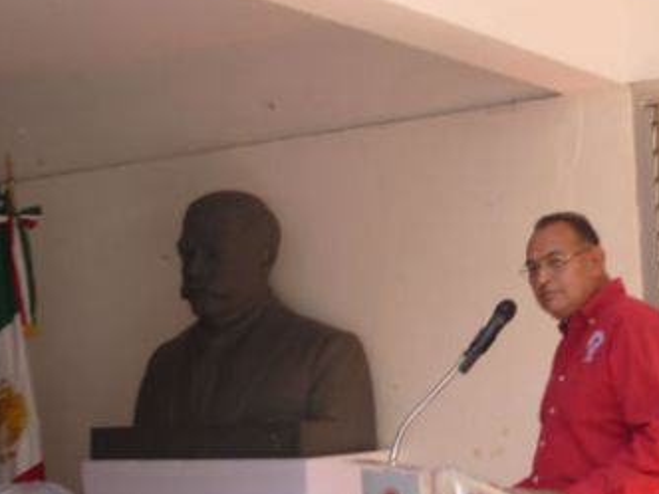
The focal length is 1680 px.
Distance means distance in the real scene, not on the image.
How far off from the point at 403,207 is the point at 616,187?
0.85 m

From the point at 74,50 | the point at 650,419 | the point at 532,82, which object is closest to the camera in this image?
the point at 650,419

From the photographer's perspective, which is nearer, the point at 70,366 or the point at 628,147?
the point at 628,147

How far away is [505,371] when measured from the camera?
5.73m

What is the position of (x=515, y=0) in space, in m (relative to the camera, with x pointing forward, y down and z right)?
(4.90, -0.71, 0.54)

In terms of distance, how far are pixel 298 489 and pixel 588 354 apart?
1.67m

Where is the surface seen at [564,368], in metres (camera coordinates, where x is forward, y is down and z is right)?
(4.51, 0.33, 0.63)

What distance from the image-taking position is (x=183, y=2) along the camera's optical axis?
5849 millimetres

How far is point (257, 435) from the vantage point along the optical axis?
233 inches

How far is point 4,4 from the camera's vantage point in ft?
19.2

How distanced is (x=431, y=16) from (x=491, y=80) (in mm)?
1410

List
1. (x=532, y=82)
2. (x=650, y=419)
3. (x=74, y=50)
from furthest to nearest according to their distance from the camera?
(x=74, y=50) → (x=532, y=82) → (x=650, y=419)

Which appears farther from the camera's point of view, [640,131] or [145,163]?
[145,163]

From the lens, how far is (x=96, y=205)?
696 cm

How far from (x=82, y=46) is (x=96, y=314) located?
1.16 meters

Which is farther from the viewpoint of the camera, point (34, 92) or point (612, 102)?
point (34, 92)

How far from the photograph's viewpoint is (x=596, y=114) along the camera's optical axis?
5.60 m

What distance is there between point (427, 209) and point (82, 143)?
5.73 feet

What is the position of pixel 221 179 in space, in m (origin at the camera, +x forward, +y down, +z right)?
(6.52, -0.26, -0.42)

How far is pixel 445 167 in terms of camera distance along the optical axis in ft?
19.5

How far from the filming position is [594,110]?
5608 millimetres

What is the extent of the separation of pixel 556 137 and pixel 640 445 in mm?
1757

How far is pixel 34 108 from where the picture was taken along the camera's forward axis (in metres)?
7.16
